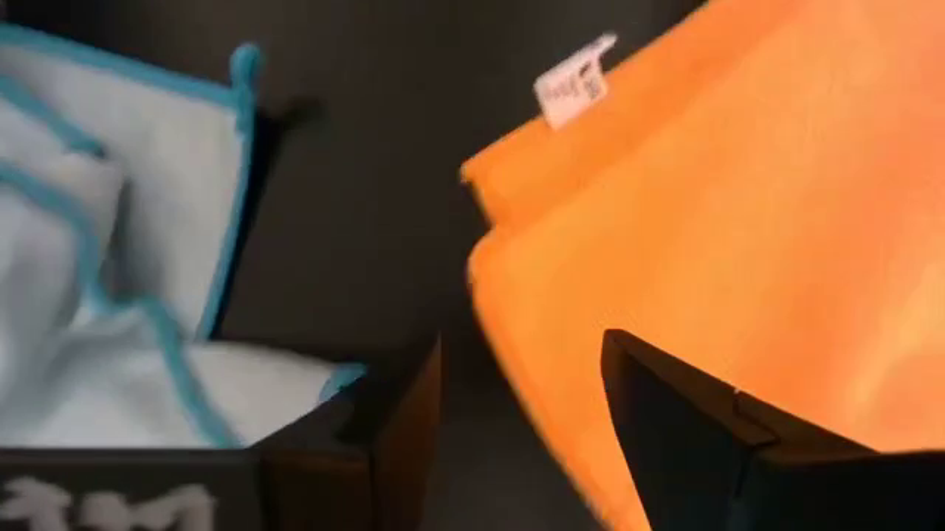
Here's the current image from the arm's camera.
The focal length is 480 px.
Q: Are my finger tips less than 40 millimeters off from the orange towel at (719, 219)?
A: No.
Q: Determine if the small white tag at (572, 83) is positioned left of the end effector.
A: No.
Q: The small white tag at (572, 83): how far in front of the fingers, along the direction the hand points? Give it in millimeters. Number only.
A: 59
